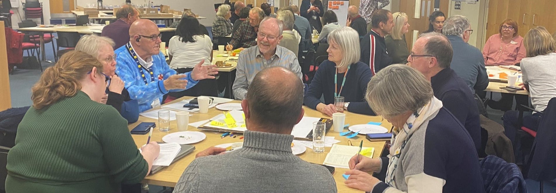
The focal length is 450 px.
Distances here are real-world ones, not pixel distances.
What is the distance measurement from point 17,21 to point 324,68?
1485cm

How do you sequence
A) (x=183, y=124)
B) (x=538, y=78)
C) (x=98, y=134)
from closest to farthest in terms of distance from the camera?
(x=98, y=134), (x=183, y=124), (x=538, y=78)

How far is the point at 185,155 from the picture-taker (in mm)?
2227

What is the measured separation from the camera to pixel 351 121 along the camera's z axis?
297 centimetres

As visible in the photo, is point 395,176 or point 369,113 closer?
point 395,176

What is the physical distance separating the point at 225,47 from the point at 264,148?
6784mm

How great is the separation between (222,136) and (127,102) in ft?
2.20

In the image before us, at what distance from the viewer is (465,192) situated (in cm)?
186

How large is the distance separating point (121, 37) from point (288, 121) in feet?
17.2

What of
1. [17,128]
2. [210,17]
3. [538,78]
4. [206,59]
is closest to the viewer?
[17,128]

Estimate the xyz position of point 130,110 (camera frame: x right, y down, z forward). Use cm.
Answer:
(-91, 9, 278)

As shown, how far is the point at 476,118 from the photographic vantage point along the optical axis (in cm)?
272

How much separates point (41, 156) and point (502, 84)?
451 centimetres

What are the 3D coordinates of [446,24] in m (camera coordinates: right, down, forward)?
(1.75, -0.75, 4.66)

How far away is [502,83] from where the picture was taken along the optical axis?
4805 millimetres

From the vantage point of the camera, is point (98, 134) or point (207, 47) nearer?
point (98, 134)

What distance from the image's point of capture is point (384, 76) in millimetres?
1888

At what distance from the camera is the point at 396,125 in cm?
196

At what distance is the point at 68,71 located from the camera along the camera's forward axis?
1.91 m

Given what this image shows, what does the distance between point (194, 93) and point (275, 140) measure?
4326 millimetres

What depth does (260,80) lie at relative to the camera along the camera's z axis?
1308mm

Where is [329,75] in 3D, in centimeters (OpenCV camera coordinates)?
(42, -17, 366)

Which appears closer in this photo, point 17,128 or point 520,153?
point 17,128
